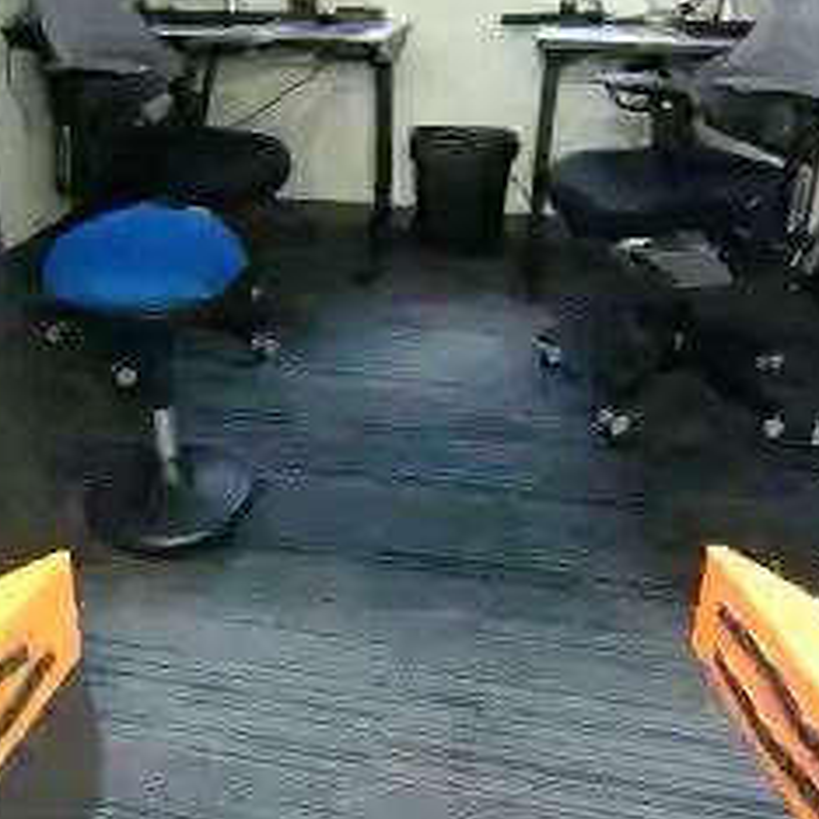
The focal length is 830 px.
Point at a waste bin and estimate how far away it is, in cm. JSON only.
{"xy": [463, 166], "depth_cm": 285.5}
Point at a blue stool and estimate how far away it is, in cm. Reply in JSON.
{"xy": [138, 271], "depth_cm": 130.0}
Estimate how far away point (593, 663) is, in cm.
132.2
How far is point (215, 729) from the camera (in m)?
1.204
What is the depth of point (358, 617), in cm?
140.6
